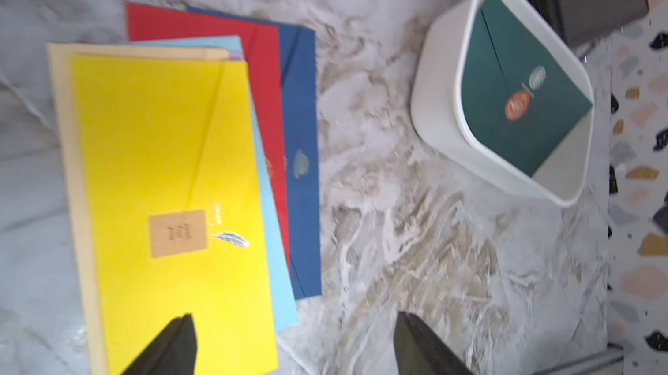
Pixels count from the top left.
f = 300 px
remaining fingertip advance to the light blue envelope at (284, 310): 102 millimeters
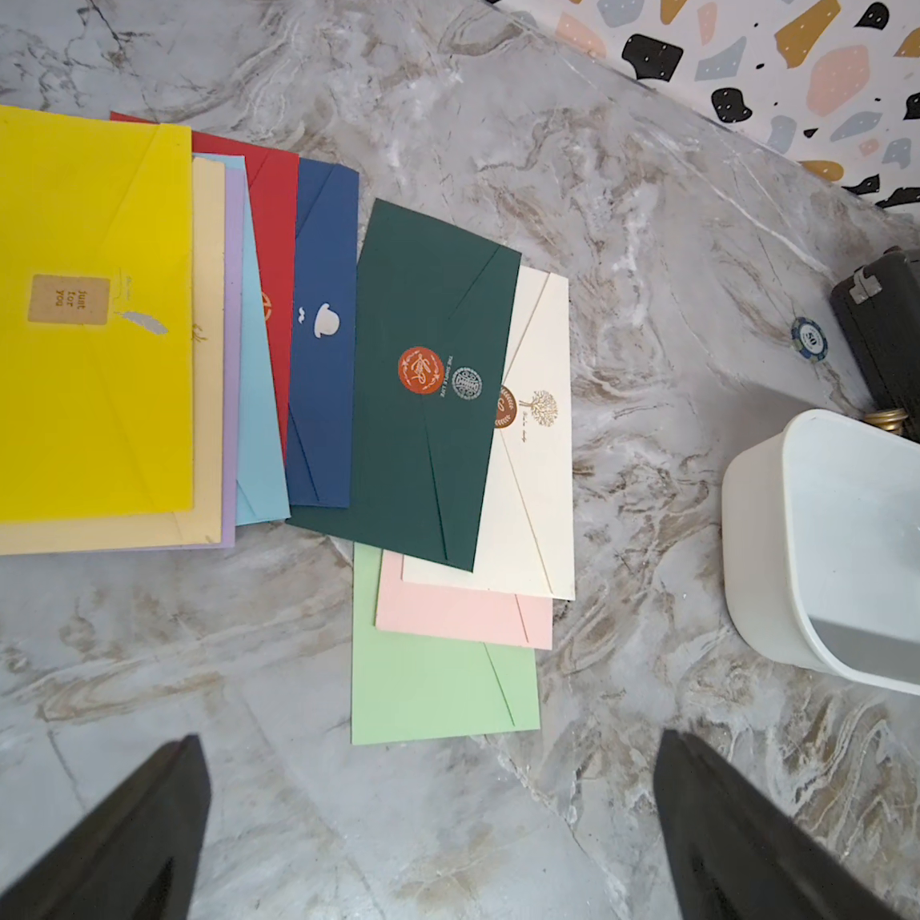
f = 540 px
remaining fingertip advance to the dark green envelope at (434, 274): 318 millimeters
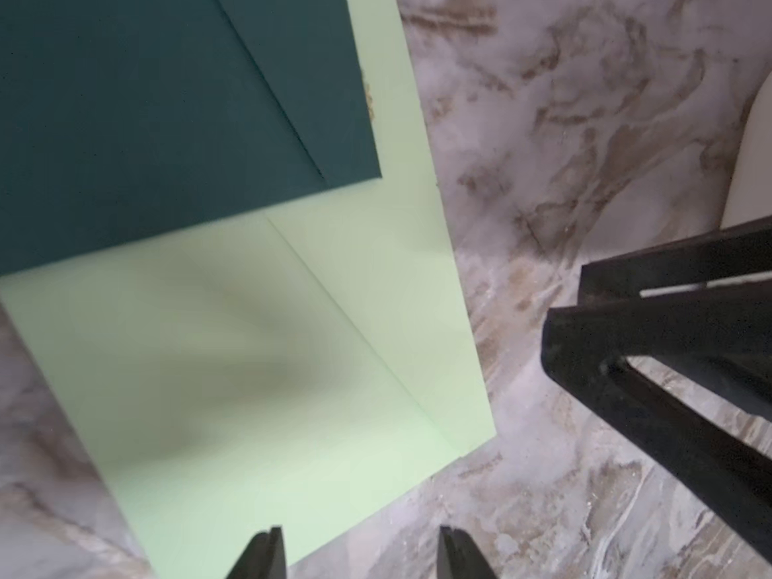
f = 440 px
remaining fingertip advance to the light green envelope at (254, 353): 37 millimeters
